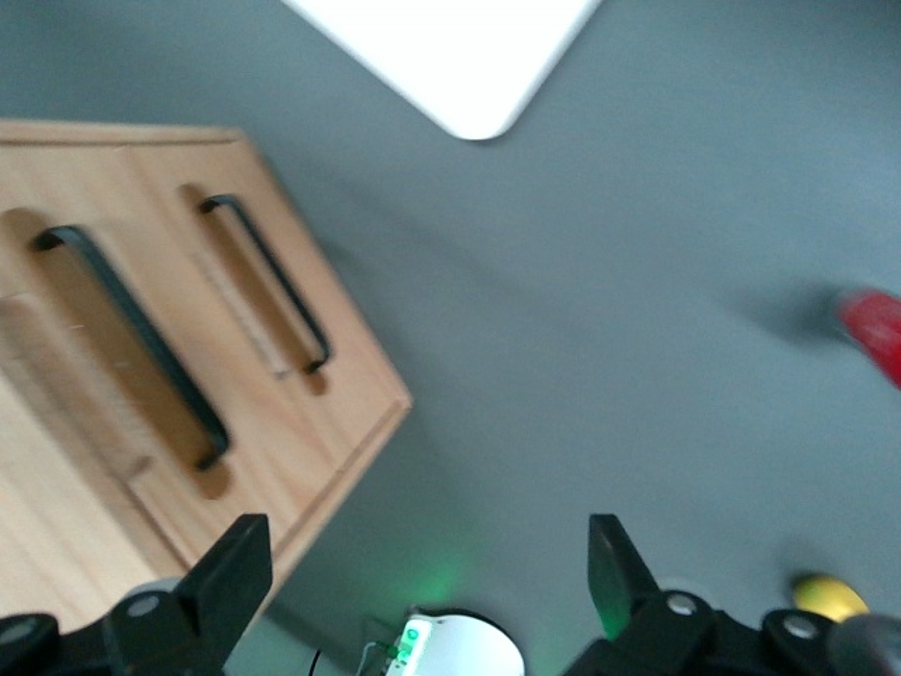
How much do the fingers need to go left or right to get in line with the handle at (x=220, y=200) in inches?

7.5 left

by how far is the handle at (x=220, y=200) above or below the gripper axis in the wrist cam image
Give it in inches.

5.1 up

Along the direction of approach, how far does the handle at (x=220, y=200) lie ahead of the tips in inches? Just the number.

12.5

